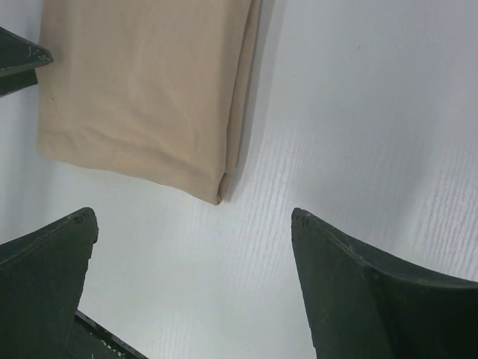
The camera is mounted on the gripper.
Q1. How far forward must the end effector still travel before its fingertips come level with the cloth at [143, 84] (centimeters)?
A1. 18.9 centimetres

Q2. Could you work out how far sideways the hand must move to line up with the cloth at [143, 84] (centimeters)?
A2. 5.3 centimetres to the left

